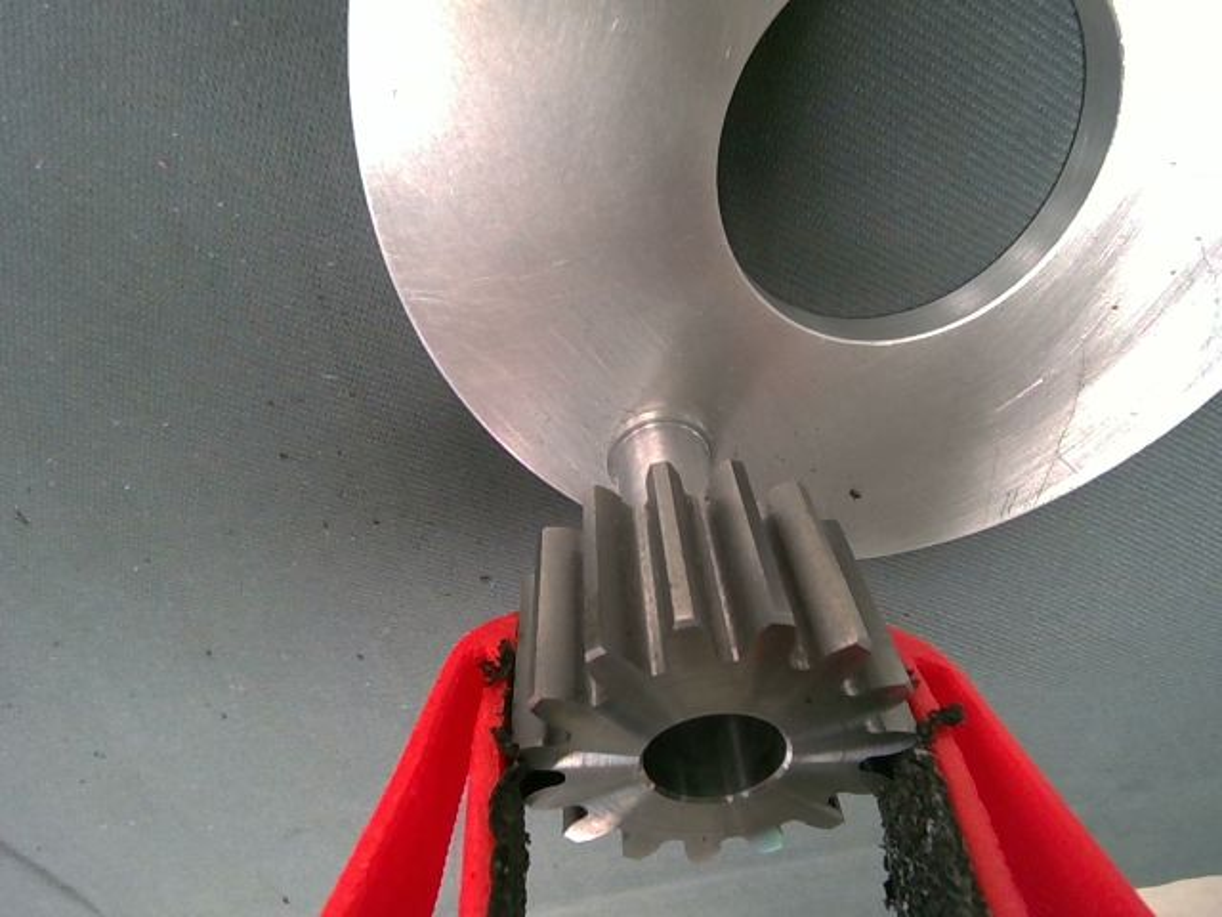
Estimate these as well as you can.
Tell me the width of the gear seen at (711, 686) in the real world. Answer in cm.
Probably around 3.9 cm.
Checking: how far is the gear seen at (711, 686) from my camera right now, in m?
0.071 m.
